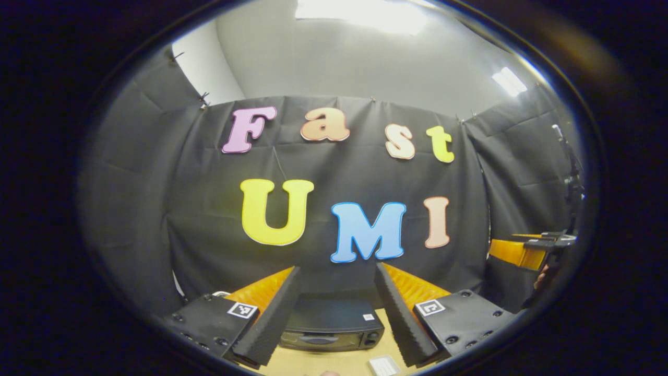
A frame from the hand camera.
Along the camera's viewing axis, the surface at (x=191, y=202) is 49.5 centimetres out.
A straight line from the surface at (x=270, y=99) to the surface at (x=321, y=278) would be 82.8 centimetres long.
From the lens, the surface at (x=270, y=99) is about 57.4 centimetres away.
